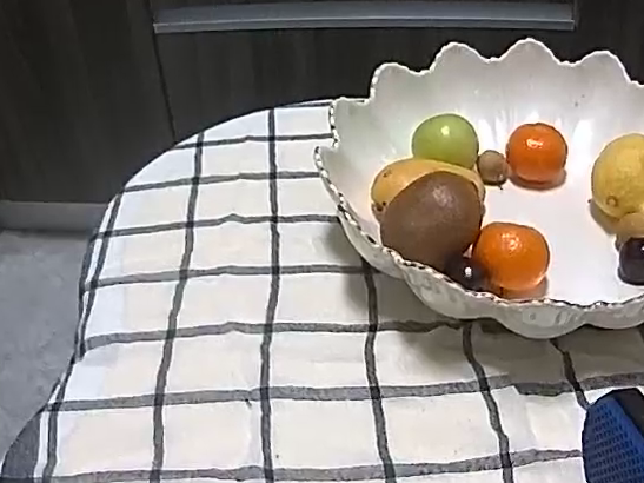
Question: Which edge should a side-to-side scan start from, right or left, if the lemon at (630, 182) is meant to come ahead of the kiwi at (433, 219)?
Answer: right

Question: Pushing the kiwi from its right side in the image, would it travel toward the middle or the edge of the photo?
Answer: the middle

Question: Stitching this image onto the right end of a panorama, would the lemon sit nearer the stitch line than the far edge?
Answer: no

